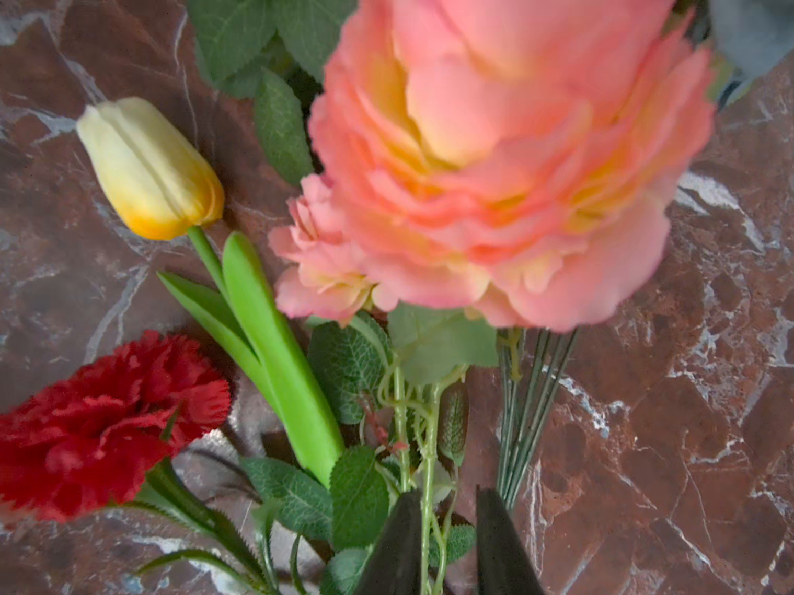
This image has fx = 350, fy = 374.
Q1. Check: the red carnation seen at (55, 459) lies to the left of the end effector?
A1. yes

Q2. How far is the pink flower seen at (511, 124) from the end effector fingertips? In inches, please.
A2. 3.5 inches

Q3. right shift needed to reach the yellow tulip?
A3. no

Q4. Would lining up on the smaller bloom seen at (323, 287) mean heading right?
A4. no

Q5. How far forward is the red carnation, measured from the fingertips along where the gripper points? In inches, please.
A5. 0.3 inches

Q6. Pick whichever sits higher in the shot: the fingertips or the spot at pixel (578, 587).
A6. the fingertips

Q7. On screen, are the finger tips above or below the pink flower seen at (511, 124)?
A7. below

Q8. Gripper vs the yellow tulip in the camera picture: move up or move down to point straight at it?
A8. up

